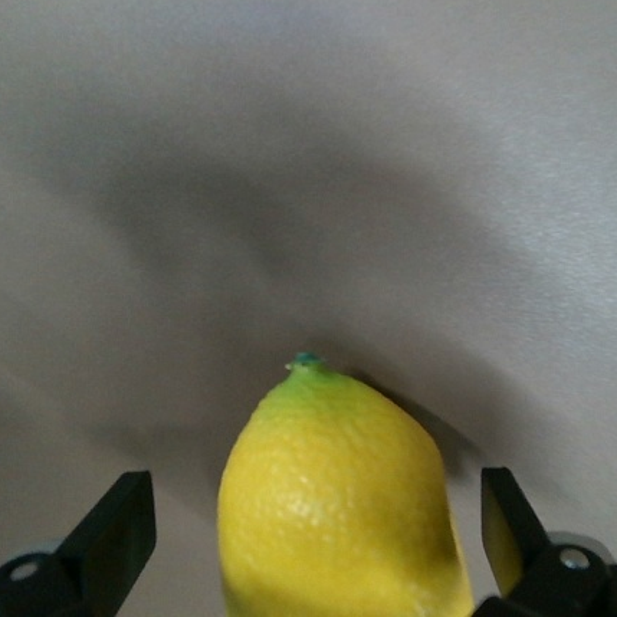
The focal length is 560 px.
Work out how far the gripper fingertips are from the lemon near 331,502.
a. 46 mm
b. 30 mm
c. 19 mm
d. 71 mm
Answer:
a
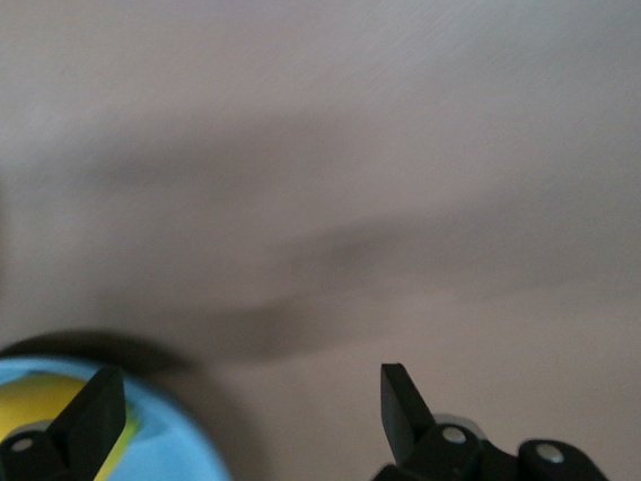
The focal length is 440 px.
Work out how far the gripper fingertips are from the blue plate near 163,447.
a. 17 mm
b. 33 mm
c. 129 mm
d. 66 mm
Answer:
c
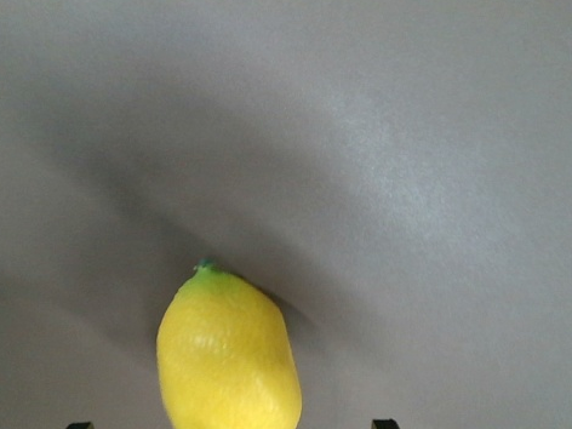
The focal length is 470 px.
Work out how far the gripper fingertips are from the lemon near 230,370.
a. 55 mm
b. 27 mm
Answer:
b
